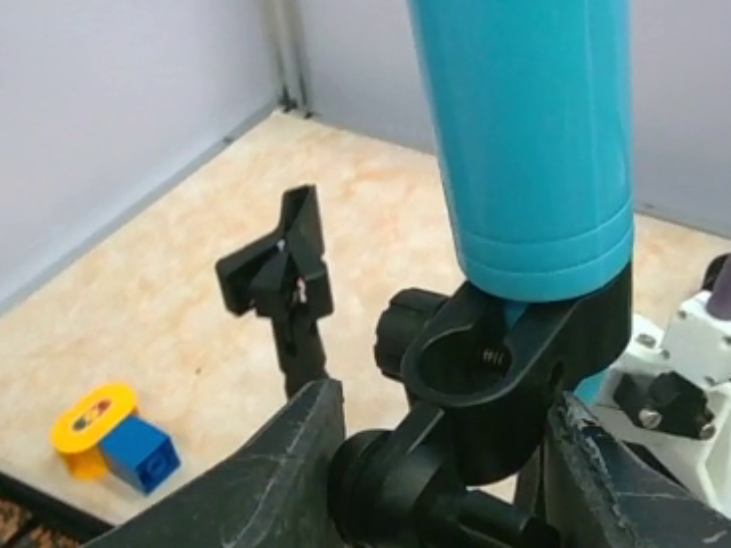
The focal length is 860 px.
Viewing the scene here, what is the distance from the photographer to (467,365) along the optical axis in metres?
0.13

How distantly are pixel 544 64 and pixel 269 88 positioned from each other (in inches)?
35.71

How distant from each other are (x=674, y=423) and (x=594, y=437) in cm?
11.9

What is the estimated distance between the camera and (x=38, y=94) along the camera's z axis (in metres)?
0.74

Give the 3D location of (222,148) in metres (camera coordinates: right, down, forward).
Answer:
(-0.149, -0.132, 0.928)

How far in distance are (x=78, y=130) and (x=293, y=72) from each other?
280 mm

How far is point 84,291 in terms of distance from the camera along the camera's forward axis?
74.9 cm

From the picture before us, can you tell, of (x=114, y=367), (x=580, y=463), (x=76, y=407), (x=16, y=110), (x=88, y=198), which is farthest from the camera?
(x=88, y=198)

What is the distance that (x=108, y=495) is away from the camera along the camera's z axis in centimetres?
58.4

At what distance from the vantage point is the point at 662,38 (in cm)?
71.8

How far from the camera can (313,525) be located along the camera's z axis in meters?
0.11

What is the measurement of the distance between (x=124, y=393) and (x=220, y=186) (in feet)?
0.97

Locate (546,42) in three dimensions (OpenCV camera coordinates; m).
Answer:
(0.022, -0.028, 0.105)

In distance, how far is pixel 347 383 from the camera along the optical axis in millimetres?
636

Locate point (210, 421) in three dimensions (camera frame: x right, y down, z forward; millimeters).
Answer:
(-110, 106, 624)

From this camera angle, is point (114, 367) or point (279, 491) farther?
point (114, 367)

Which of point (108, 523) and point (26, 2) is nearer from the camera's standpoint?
point (108, 523)

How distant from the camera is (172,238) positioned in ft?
2.61

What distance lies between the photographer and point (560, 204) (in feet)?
0.39

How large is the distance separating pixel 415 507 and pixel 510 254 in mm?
39

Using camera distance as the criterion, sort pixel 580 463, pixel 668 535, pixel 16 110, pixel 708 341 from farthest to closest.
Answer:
pixel 16 110 → pixel 708 341 → pixel 580 463 → pixel 668 535

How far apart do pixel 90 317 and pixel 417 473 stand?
0.65 metres

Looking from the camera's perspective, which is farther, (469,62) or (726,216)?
(726,216)
